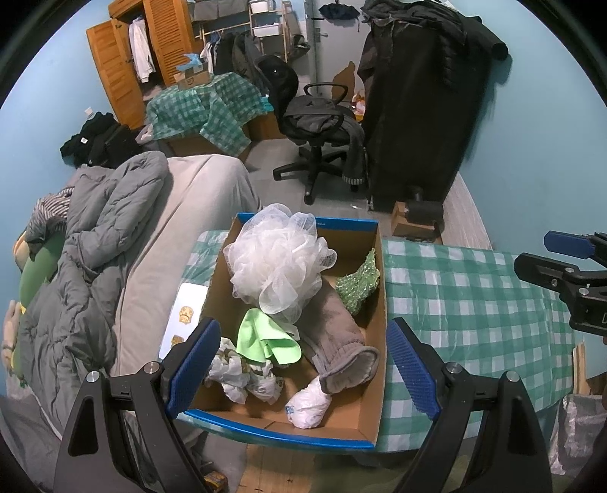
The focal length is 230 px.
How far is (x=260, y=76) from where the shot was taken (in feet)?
2.901

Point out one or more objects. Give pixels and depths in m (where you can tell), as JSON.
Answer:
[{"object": "white wad", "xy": [309, 404], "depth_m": 0.261}, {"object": "light green cloth", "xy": [266, 338], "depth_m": 0.275}, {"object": "white mesh bath pouf", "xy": [277, 258]}, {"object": "dark coat rack", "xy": [429, 95], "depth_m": 0.696}, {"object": "grey duvet", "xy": [95, 243]}, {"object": "grey sock", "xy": [338, 341], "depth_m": 0.274}]

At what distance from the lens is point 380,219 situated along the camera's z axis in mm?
1363

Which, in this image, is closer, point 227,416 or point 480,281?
point 227,416

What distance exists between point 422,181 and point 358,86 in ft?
6.046

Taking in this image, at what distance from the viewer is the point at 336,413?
0.286 m

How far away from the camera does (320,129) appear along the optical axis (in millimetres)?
1054

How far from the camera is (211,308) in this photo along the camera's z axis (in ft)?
0.957

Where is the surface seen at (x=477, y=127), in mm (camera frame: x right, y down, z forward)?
(812, -596, 733)

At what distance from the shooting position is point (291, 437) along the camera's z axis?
7.65 inches

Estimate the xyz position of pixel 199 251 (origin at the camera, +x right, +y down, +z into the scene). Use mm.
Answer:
(-217, -10, 458)

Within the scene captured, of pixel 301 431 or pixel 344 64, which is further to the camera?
pixel 344 64

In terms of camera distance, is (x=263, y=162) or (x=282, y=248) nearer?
(x=282, y=248)

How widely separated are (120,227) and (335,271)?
785 mm

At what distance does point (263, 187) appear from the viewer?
1.575 metres

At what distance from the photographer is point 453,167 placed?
0.969m

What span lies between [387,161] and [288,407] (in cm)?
112.9

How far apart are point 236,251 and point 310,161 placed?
4.450ft
